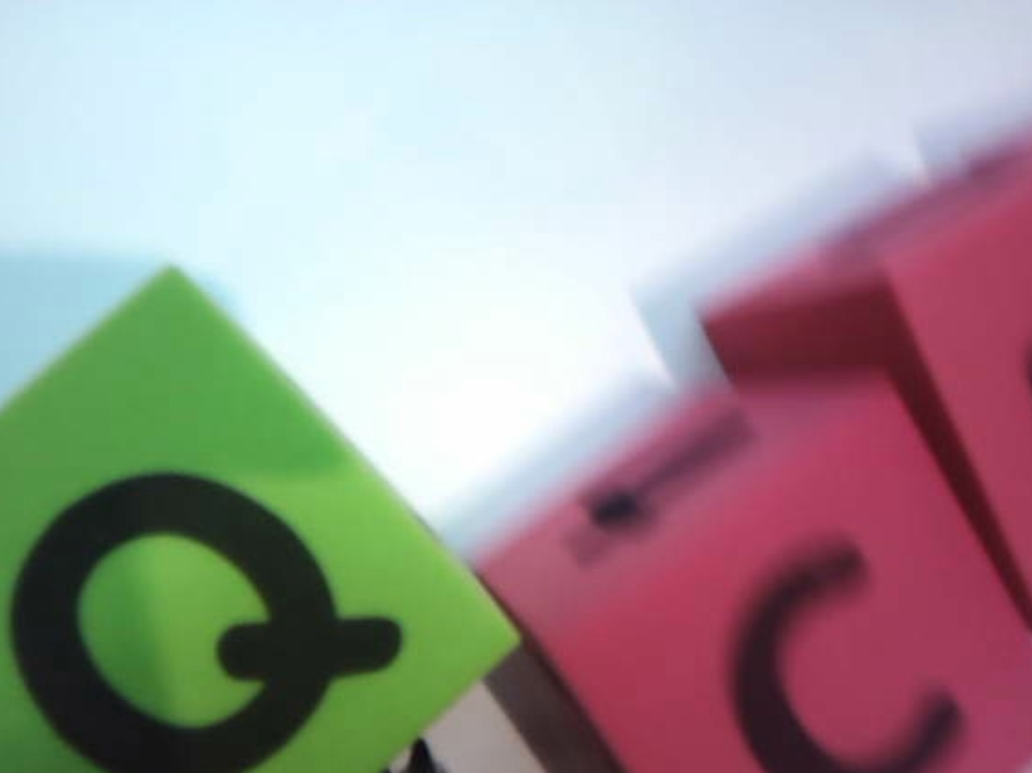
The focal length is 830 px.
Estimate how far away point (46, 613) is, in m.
0.080
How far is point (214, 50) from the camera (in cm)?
12.6
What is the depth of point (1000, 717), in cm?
10.1
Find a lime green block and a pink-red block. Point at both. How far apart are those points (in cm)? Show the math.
Lime green block: pixel (172, 620), depth ~ 8.1 cm
Pink-red block: pixel (763, 600), depth ~ 9.5 cm
Offset in the image plane ~ 6.2 cm
Depth offset = 9.5 - 8.1 = 1.4 cm
Total distance = sqrt(offset in the image plane**2 + depth offset**2) = sqrt(6.2**2 + 1.4**2) = 6.4 cm
